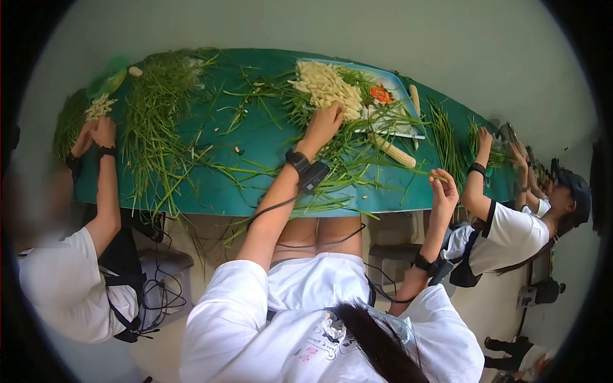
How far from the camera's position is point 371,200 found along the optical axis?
0.491 meters

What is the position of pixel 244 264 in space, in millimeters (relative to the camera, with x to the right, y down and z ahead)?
(-95, 117, 267)

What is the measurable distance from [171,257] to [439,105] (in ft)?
4.770

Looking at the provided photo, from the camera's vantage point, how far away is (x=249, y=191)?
0.423m

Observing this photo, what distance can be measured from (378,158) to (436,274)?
1.083ft

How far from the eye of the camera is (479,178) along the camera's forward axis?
42.9 centimetres

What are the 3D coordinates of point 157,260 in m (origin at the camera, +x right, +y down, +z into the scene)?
(-0.646, 0.315, 0.615)

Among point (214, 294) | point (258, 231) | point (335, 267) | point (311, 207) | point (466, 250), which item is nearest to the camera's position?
point (214, 294)

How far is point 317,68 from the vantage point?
539 millimetres

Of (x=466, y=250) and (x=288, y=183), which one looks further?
(x=466, y=250)

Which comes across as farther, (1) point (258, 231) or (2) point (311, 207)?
(2) point (311, 207)

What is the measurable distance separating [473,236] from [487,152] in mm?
343

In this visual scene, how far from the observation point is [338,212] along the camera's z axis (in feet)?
1.512

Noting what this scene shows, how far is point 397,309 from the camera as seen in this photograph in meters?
0.361

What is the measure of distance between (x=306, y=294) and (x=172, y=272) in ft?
2.320

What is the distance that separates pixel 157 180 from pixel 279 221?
0.327m

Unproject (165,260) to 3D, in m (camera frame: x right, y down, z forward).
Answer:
(-0.644, 0.333, 0.670)

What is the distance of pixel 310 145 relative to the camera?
426 mm

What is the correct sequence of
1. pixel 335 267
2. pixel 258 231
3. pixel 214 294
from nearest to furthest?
1. pixel 214 294
2. pixel 258 231
3. pixel 335 267

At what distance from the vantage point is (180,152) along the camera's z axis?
413 millimetres

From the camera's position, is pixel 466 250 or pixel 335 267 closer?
pixel 335 267

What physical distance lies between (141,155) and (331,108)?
1.692 ft

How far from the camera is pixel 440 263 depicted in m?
0.328
